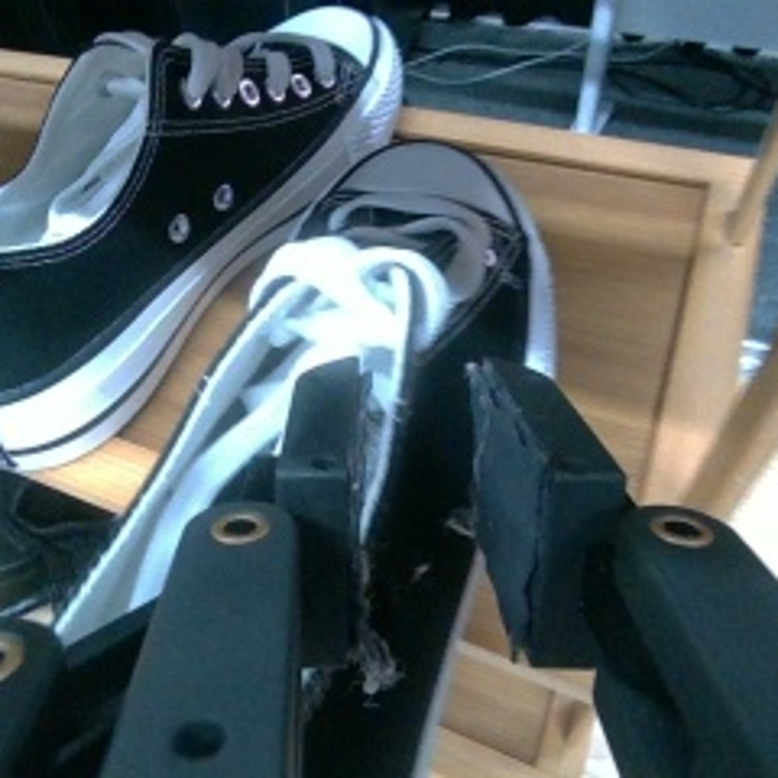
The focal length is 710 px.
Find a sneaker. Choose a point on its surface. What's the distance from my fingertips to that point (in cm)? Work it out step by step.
Where the fingertips would meet: at (404, 429), depth: about 11.2 cm
Sneaker: at (47, 283), depth: about 18.7 cm
Forward = object depth - fingertip depth = 18.7 - 11.2 = 7.5 cm
Right of the fingertips: about -8.9 cm
Down from the fingertips: about -3.4 cm
Total distance = sqrt(forward^2 + right^2 + down^2) = sqrt(7.5^2 + (-8.9)^2 + (-3.4)^2) = 12.1 cm
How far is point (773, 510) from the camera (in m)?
0.389
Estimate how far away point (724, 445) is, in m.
0.149
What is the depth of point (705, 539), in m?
0.069
